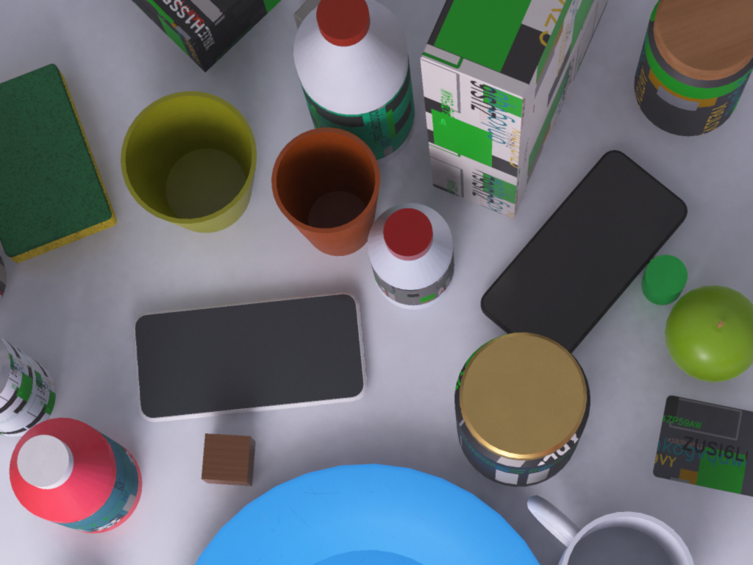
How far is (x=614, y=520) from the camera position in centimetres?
117.2

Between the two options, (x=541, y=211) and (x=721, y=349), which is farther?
(x=541, y=211)

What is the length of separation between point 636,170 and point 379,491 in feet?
0.889

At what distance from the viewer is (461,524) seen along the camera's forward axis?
1223 mm

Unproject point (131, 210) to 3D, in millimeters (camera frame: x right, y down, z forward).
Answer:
(-164, -48, 1292)

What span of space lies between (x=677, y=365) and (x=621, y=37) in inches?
9.08

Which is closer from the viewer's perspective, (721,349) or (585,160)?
(721,349)

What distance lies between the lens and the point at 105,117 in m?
1.306

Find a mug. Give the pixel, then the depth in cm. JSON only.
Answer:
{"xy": [612, 538], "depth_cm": 122.8}

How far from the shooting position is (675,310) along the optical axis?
1.218m

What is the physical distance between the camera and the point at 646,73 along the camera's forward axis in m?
1.217

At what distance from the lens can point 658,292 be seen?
122.9 cm

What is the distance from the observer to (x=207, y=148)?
1293mm

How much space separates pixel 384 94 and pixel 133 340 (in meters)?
0.253

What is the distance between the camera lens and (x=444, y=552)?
4.028ft

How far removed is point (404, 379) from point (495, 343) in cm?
16.0

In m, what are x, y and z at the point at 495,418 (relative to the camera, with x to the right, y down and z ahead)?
(0.068, 0.078, 1.102)

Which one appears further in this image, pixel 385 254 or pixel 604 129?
pixel 604 129
